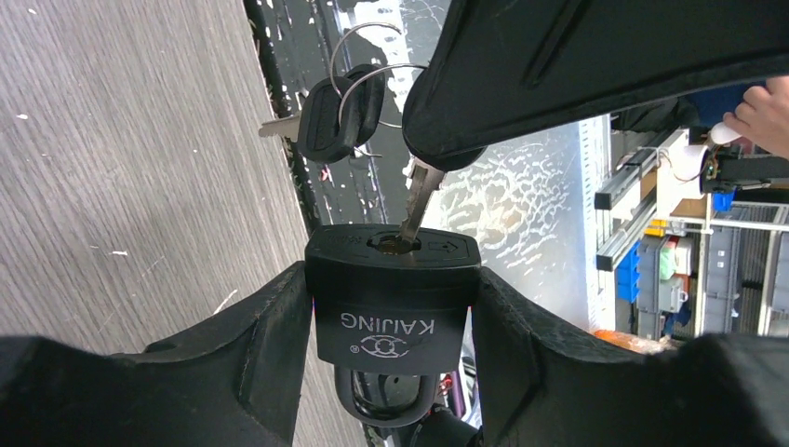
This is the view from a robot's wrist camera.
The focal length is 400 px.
**If you rotated this photo by 180 degrees, would the key at <425, 176> be the lower of the two, compared with the matt black padlock?**
yes

**If pixels are streamed from the bottom row upward, does the key at <425, 176> arrive after the matt black padlock?**
yes

